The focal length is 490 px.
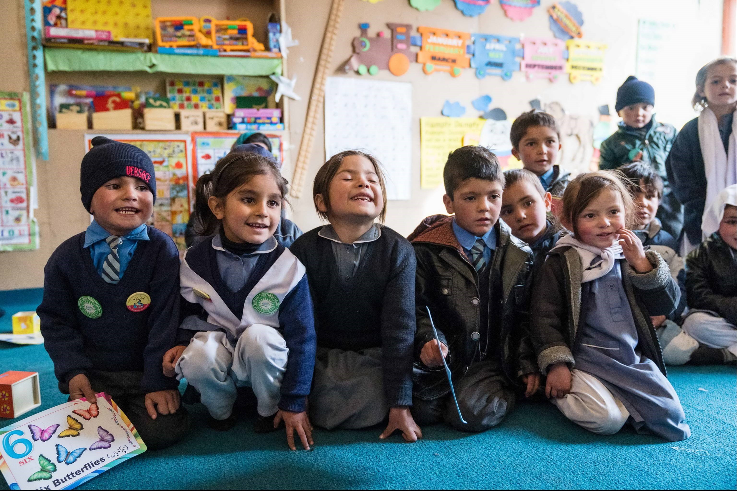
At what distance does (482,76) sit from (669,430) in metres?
2.49

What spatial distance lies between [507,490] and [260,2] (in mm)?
2693

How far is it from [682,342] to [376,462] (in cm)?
131

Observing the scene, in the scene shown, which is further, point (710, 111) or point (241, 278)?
point (710, 111)

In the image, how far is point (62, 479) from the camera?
39.5 inches

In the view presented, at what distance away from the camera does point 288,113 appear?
109 inches

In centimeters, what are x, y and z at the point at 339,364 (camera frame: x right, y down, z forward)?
(-8, 32, 132)

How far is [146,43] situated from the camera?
2453 mm

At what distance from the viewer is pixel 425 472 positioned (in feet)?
3.44

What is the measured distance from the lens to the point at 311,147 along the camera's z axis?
2.84 metres

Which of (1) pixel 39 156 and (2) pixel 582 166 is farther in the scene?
(2) pixel 582 166

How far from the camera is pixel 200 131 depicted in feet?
8.66

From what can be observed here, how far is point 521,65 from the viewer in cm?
323

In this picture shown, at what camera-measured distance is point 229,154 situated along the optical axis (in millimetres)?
1326

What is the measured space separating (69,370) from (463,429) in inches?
38.4

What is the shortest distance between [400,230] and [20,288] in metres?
2.07

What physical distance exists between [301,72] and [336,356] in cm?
197

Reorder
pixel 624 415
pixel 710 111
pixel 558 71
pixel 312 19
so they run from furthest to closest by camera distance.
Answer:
1. pixel 558 71
2. pixel 312 19
3. pixel 710 111
4. pixel 624 415

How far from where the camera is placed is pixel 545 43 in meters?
3.28

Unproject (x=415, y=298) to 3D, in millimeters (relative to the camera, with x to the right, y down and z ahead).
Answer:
(135, 150, 1398)

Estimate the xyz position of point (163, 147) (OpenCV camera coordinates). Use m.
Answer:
(-1.07, -0.51, 2.57)

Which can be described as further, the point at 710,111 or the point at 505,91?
the point at 505,91

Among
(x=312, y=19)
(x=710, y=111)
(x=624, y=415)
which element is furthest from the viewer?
(x=312, y=19)
